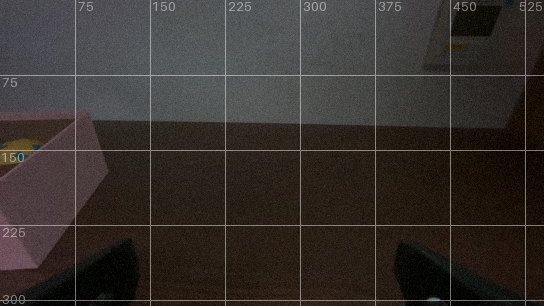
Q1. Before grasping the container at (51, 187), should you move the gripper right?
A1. Nope.

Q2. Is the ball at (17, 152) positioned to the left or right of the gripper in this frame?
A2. Left.

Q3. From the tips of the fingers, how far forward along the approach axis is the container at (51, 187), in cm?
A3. 18.9 centimetres.

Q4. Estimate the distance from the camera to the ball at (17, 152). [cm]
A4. 35.8 centimetres.

